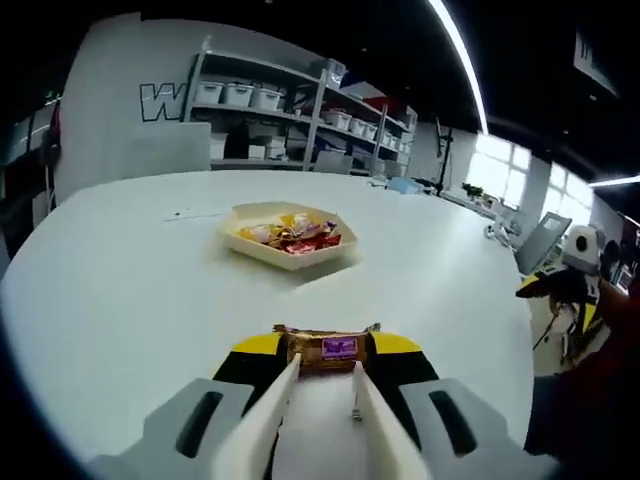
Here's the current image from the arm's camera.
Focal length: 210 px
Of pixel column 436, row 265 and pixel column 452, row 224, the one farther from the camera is pixel column 452, row 224.
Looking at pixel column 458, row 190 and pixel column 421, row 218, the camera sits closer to pixel column 421, row 218.
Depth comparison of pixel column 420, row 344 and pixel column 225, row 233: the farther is pixel column 225, row 233.
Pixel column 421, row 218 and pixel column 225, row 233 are 643 mm apart.
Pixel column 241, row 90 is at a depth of 1540 mm.
